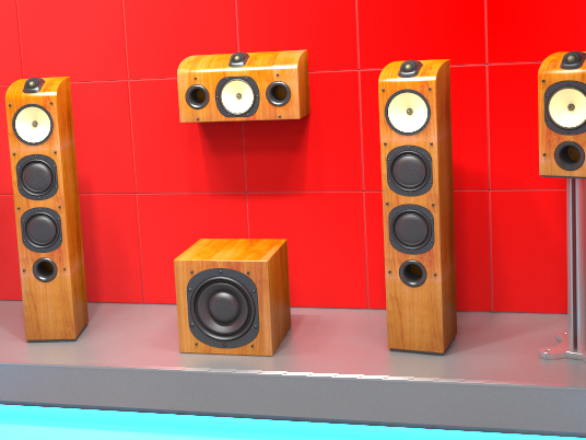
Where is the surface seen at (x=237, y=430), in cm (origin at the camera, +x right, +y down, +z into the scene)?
(-20, 76, 358)

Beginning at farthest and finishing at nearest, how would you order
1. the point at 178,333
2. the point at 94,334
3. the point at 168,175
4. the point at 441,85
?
the point at 168,175
the point at 94,334
the point at 178,333
the point at 441,85

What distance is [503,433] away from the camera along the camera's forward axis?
3498 mm

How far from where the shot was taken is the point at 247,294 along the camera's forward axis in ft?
11.7

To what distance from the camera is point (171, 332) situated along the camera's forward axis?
3.92 m

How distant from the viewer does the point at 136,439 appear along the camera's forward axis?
3.53 meters

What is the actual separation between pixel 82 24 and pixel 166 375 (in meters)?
1.60

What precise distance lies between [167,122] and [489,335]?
5.17 feet

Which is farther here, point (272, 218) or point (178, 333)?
point (272, 218)

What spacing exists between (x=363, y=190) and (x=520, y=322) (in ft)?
2.62

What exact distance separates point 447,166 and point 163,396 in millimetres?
1318

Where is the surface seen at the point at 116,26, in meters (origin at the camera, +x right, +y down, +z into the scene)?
(-0.76, -0.83, 4.09)

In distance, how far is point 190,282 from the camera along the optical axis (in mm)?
3606

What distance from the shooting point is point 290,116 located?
3.79 meters

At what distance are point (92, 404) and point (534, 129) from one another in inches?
78.3

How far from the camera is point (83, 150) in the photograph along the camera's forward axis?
4.24 m

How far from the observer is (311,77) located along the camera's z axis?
3.98 meters

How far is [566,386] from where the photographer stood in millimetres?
3230

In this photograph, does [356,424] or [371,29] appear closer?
[356,424]

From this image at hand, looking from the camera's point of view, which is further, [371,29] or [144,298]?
[144,298]

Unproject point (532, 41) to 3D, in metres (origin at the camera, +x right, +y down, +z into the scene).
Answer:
(0.92, -0.69, 3.78)

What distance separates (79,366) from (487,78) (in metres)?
1.92

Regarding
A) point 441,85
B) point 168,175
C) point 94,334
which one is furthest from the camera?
point 168,175
